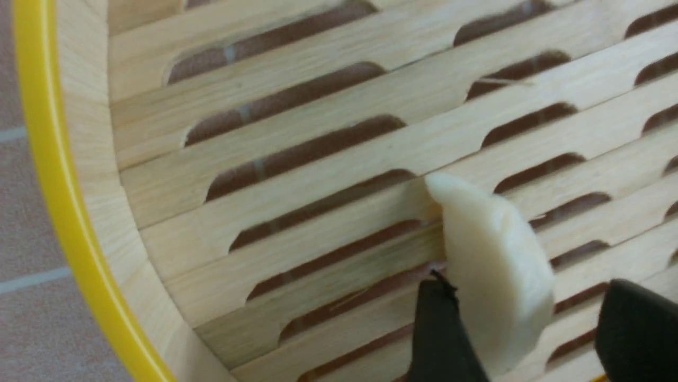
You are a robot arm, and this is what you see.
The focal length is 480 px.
(1) In three-dimensional space, how far apart are the spot at pixel (554, 324) and the spot at pixel (252, 40)? I need it in inches. No need to be exact. Spell it out.
Solution: Five inches
(2) Please tell me the depth of the spot at pixel (629, 209) as seen from the camera. I need it in inches. No need to be exact. Spell it out.
Solution: Six inches
(3) What depth does the camera see the spot at pixel (252, 40) at? I need it in inches. No need to be exact. Spell it out.
Solution: Five inches
(4) How far away does the spot at pixel (335, 129) sit from the point where this was shot? I need it in inches. No need to be exact. Spell it out.
Solution: Five inches
(5) how far away is the spot at pixel (520, 326) from the camera in this shot
I need it in inches. No need to be exact. Spell it out.
Solution: Five inches
(6) Is the spot at pixel (237, 97) nearer to the camera than the spot at pixel (554, 324), or the other way round?
Solution: The spot at pixel (237, 97)
